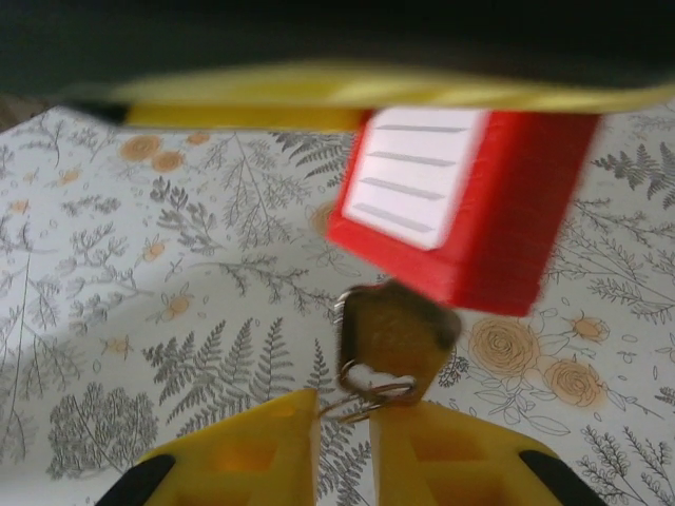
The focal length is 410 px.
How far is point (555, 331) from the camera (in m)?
0.251
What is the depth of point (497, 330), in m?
0.254
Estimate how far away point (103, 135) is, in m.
0.410
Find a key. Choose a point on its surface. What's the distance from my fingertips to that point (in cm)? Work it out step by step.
Where the fingertips would meet: at (345, 409), depth ≈ 9.3 cm
Key: at (394, 332), depth ≈ 7.4 cm
Forward = object depth − fingertip depth = 7.4 − 9.3 = -1.9 cm
Right of the fingertips ≈ 0.9 cm
Down from the fingertips ≈ -2.1 cm
Distance = √(forward² + right² + down²) = √((-1.9)² + 0.9² + (-2.1)²) = 3.0 cm
